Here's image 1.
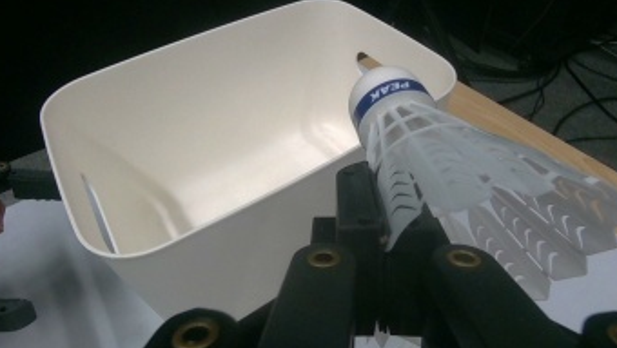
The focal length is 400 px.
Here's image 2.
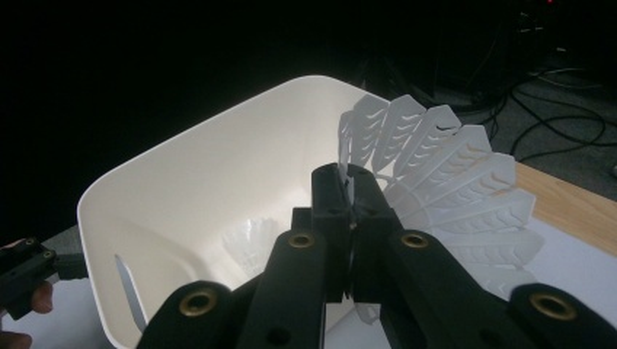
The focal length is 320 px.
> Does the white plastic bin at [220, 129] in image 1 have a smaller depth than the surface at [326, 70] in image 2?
yes
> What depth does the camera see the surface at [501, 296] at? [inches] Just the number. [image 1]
2.3
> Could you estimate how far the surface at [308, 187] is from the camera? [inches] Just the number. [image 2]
16.4
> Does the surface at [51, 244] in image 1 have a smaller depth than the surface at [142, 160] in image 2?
no
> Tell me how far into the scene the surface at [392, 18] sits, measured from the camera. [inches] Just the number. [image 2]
53.6
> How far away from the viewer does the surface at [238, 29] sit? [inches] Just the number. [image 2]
47.4
